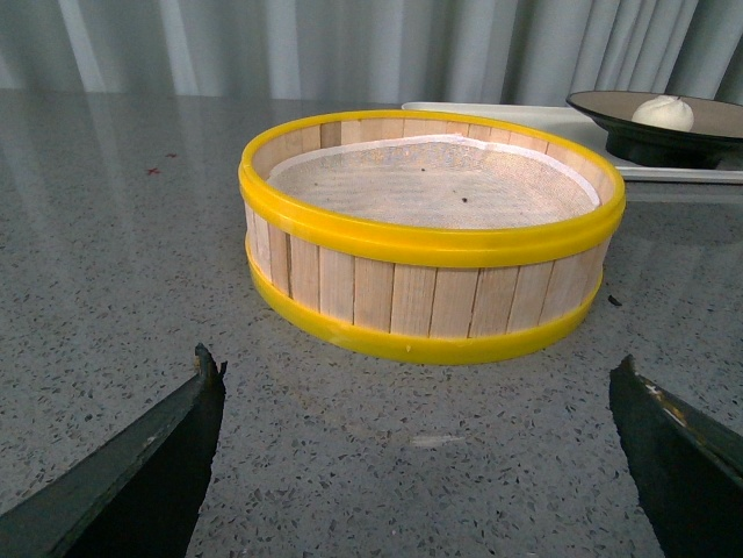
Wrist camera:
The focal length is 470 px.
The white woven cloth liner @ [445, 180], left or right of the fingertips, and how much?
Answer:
right: 0.046m
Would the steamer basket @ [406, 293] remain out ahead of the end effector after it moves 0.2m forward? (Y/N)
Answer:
N
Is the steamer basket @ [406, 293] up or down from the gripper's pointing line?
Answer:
down
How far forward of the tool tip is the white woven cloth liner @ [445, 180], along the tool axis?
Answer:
0.258m
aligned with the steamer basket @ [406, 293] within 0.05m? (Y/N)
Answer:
Y
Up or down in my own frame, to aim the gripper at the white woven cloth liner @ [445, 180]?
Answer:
down
